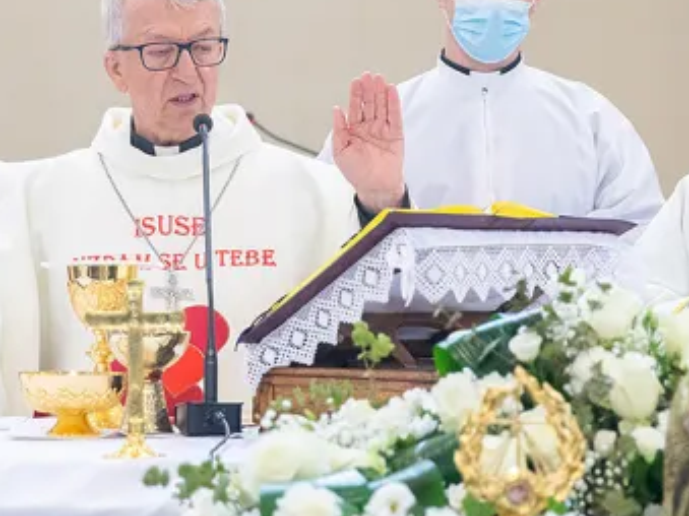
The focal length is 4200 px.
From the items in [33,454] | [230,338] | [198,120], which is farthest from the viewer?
[230,338]

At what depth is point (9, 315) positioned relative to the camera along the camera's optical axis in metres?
9.88

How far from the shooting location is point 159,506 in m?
6.48

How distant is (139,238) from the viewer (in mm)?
10777

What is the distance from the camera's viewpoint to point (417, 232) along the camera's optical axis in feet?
26.1

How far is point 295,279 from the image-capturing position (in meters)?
10.6

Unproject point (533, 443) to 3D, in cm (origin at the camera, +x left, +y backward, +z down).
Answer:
(-22, -494, 22)

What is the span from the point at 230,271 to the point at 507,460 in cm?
567

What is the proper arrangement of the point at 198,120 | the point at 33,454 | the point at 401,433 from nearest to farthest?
the point at 401,433 < the point at 33,454 < the point at 198,120

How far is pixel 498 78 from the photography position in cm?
1321

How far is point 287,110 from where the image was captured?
17438 mm

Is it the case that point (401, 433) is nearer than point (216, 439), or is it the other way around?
point (401, 433)

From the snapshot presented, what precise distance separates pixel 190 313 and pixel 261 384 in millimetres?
2007

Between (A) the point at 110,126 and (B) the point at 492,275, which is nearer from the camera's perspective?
(B) the point at 492,275

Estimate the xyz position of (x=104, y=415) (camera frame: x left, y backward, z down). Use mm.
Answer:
(464, -8129, 304)

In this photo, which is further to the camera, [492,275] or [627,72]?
[627,72]

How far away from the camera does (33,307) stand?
10.0 metres

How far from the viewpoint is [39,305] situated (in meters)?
10.2

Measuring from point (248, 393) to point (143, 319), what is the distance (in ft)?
8.42

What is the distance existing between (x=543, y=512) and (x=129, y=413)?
8.07 ft

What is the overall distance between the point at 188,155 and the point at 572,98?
2.46 metres

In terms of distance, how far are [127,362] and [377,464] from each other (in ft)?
7.96

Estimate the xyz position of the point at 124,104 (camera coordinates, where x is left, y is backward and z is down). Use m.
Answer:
(0.91, -17.52, -0.64)
